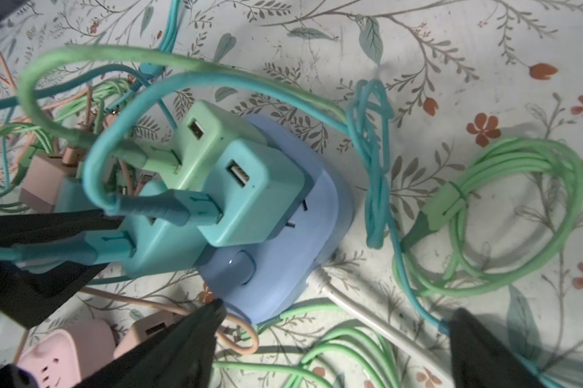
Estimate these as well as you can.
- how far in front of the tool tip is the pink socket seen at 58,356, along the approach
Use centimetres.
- Close to 6.6 centimetres.
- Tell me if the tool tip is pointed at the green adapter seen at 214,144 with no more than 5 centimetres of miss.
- no
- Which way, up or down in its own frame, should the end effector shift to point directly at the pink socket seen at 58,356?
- To aim directly at the pink socket seen at 58,356, the end effector must shift, in its own frame, down.
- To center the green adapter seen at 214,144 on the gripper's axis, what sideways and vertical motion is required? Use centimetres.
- To center the green adapter seen at 214,144 on the tool axis, the gripper moves 5.1 centimetres left and 3.8 centimetres up.
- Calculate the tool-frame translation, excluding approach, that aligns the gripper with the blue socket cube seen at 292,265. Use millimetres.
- Move the gripper 19 millimetres left and 27 millimetres down.
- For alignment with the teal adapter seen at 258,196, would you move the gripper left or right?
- Left for the teal adapter seen at 258,196.
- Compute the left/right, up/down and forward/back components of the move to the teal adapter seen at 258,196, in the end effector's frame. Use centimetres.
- Using the gripper's own axes, the move from the fingertips to the teal adapter seen at 258,196 is 2.9 centimetres left, 2.4 centimetres up and 3.6 centimetres forward.
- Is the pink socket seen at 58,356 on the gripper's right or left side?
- Left, no doubt.
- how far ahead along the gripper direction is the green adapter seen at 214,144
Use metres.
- It's 0.054 metres.
